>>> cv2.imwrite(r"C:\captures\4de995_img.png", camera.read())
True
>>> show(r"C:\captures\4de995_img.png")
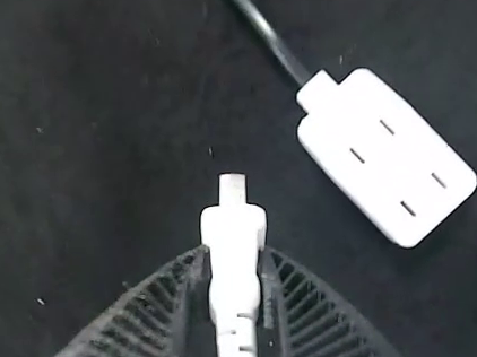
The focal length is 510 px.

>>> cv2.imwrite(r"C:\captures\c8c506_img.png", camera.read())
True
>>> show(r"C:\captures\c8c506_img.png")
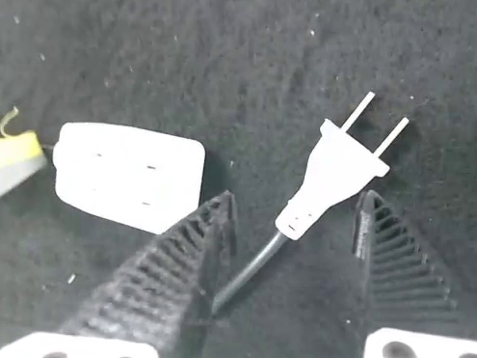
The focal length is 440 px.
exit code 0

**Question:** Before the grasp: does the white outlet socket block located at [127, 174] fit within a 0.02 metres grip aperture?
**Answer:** nope

